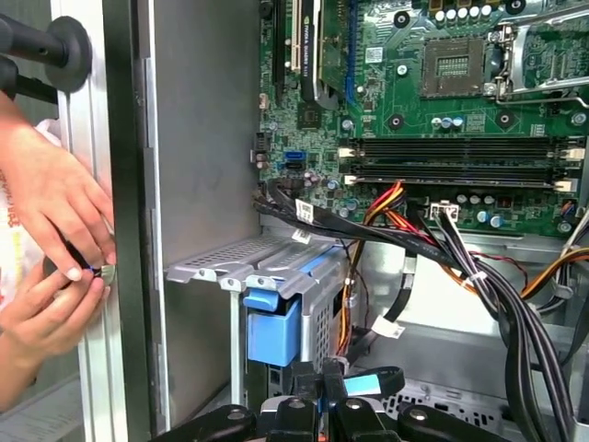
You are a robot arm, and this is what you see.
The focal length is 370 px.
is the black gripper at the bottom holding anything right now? nothing that can be seen
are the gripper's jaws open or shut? the gripper looks closed.
Find the distance between the spot at pixel (100, 229) and the camera. No need to be exact. 41 centimetres
For this image, determine the depth of the spot seen at (274, 327). No need to be exact. 19 centimetres
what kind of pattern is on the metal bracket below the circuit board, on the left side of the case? rows of small holes
